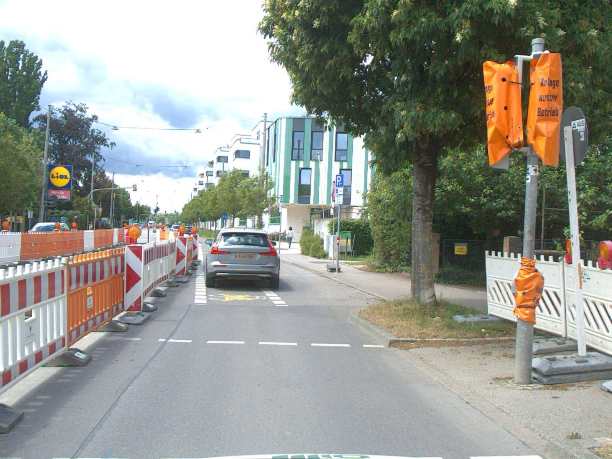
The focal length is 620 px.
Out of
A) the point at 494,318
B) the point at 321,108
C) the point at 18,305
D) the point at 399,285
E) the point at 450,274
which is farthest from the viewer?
the point at 450,274

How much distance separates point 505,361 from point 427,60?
3.76 meters

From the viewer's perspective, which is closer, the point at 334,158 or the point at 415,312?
the point at 415,312

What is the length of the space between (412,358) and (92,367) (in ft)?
12.1

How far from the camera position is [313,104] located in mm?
11997

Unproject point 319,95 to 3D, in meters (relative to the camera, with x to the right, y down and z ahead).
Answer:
(0.26, -2.42, 11.73)

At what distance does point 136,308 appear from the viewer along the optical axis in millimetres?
9873

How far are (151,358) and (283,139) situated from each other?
52370 millimetres

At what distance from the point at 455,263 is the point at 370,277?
3467 mm

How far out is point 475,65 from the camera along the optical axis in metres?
7.95

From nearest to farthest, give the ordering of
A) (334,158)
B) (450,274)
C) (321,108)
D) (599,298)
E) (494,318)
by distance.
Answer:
(599,298) < (494,318) < (321,108) < (450,274) < (334,158)

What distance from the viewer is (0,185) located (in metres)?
37.5

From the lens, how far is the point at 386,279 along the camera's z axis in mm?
19252

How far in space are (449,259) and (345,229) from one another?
30.8ft

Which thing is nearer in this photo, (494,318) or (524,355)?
(524,355)

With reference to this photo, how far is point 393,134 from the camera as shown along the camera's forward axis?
1003cm

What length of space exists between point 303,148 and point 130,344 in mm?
51265

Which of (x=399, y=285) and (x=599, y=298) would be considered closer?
(x=599, y=298)

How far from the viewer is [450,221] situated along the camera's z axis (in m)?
18.6

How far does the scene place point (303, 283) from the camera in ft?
56.9

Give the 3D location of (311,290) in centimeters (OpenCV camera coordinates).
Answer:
(15, 145, 1557)

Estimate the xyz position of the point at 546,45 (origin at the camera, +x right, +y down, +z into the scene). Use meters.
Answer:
(2.45, -1.79, 6.36)

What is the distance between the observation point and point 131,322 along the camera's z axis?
31.0 feet
